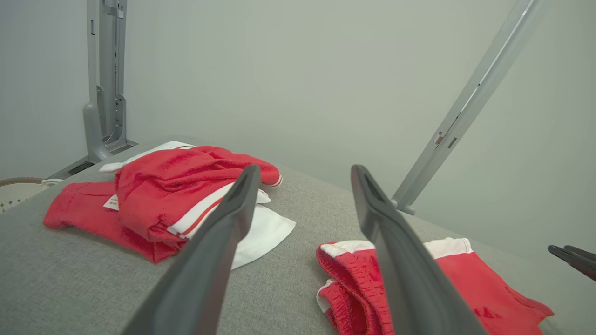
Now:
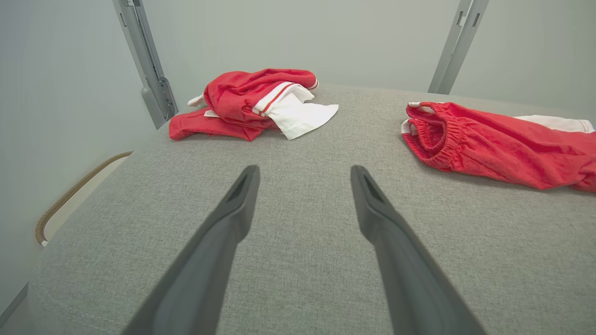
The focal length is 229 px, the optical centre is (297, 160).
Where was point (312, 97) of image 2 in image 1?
[267, 200]
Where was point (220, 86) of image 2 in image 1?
[138, 175]
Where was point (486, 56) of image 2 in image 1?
[454, 178]
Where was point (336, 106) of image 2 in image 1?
[292, 222]
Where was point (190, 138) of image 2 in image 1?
[72, 231]
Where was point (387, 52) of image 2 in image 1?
[364, 147]
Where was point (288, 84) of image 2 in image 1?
hidden
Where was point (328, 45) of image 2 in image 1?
[309, 123]
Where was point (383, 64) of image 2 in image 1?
[358, 157]
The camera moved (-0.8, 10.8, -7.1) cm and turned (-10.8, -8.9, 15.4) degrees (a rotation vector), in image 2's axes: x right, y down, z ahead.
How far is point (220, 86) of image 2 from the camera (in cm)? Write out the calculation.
In image 1: (138, 175)
Lens distortion: small
Without the rotation = (138, 175) rotated by (10.8, 8.9, -15.4) degrees = (190, 166)
Shift in y = 166 − 86 = 80 px
Pixels from centre = 166 − 160 = 6 px
Depth = (focal length × move down − pixels from centre × move ahead) / shift = (229 × 10.8 − 6 × (-7.1)) / 80 = (2473.2 − (-42.6)) / 80 = 2515.8 / 80 = 31.4 cm
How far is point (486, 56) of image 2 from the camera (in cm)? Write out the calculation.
In image 1: (454, 178)
Lens distortion: too large to triangulate
Depth by eye ≈ 68.6 cm
